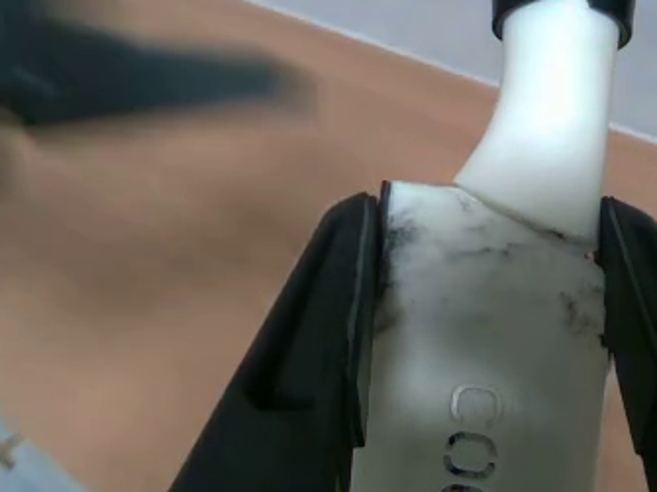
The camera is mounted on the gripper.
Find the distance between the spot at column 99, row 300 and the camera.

57.3 cm

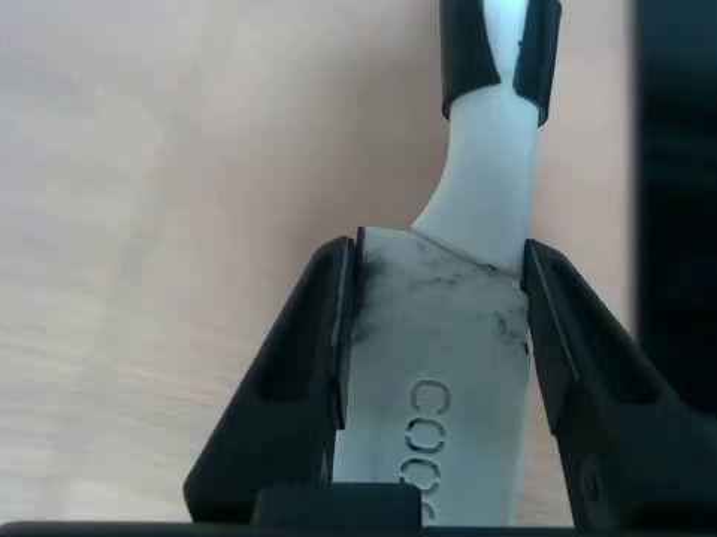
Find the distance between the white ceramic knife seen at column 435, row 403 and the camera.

11.3 cm

